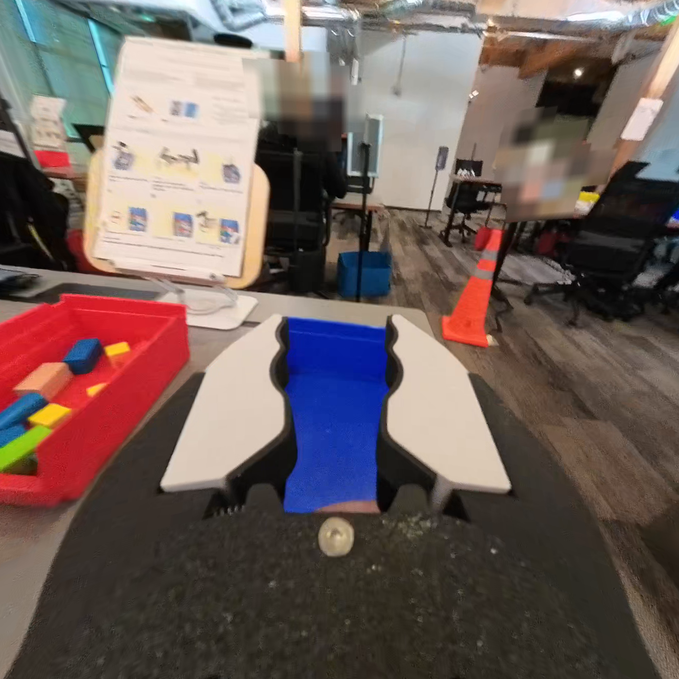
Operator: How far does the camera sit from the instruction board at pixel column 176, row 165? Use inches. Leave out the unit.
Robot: 20.9
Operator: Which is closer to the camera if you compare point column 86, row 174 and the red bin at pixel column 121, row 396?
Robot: red bin at pixel column 121, row 396
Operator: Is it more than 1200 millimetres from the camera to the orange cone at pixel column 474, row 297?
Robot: yes
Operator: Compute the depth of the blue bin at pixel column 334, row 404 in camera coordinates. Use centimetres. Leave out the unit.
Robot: 46.0
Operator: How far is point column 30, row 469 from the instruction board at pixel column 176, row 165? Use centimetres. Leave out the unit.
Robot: 51.9
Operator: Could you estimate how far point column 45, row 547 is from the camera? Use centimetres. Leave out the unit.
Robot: 27.4
